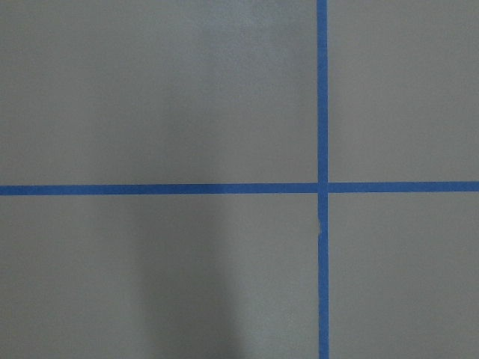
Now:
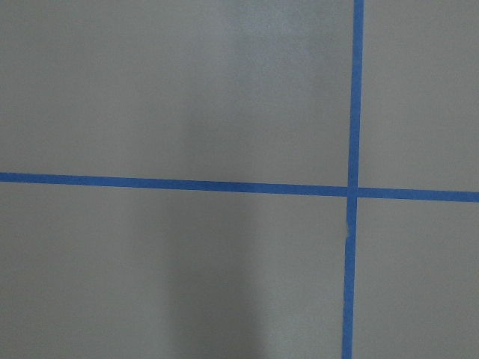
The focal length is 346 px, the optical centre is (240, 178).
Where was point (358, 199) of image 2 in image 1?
[329, 194]
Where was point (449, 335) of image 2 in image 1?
[422, 324]
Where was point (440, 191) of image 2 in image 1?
[409, 182]
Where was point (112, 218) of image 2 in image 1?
[77, 227]
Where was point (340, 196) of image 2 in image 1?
[311, 192]
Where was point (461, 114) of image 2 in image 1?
[428, 104]
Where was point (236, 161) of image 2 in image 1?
[203, 162]
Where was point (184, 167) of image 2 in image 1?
[149, 171]
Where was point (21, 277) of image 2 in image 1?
out of view
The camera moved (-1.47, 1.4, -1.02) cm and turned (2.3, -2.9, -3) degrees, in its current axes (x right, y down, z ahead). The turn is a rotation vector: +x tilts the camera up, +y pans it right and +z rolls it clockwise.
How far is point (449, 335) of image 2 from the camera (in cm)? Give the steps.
In image 1: (422, 324)
Lens distortion: small
Without the rotation = (422, 324) rotated by (-2.3, 2.9, 3) degrees = (440, 355)
Shift in y = 355 − 335 = 20 px
Pixels from centre = 355 − 178 = 177 px
Depth = (focal length × move down − pixels from centre × move ahead) ÷ shift = (346 × 1.4 − 177 × (-1.02)) ÷ 20 = (484.4 − (-180.54)) ÷ 20 = 664.94 ÷ 20 = 33.2 cm
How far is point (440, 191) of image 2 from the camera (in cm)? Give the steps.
In image 1: (409, 182)
Lens distortion: small
Without the rotation = (409, 182) rotated by (-2.3, 2.9, 3) degrees = (431, 206)
Shift in y = 206 − 191 = 15 px
Pixels from centre = 206 − 178 = 28 px
Depth = (focal length × move down − pixels from centre × move ahead) ÷ shift = (346 × 1.4 − 28 × (-1.02)) ÷ 15 = (484.4 − (-28.56)) ÷ 15 = 512.96 ÷ 15 = 34.2 cm
